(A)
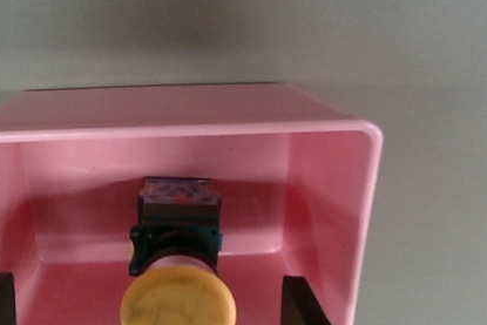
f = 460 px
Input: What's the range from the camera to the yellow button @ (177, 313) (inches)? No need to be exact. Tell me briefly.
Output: Looks like 6 inches.
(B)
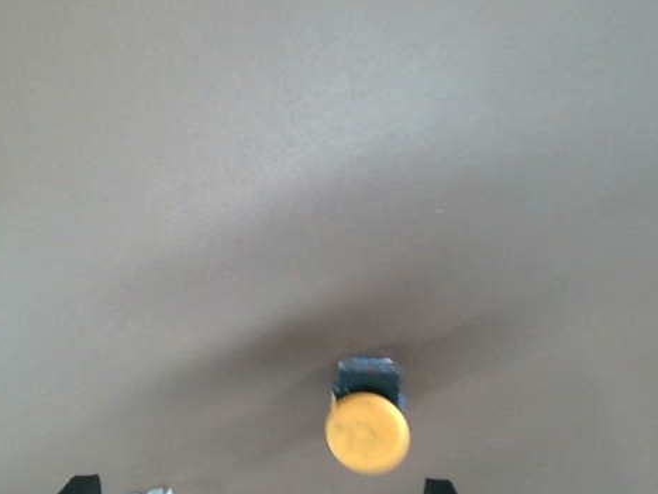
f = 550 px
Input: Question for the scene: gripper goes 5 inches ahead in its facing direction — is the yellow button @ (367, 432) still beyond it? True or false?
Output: False.
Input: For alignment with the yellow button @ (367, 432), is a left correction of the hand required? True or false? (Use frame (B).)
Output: False.
